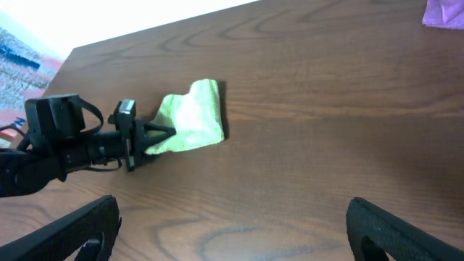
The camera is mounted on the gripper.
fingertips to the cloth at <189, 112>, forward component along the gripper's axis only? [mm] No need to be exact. 361mm.
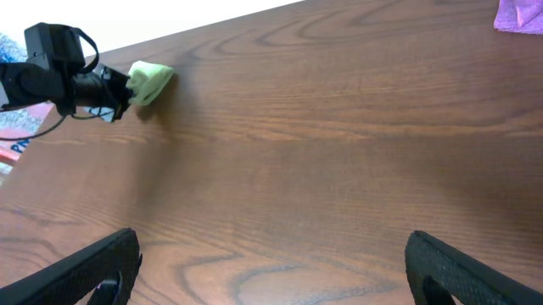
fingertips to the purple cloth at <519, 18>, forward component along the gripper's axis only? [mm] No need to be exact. 312mm.
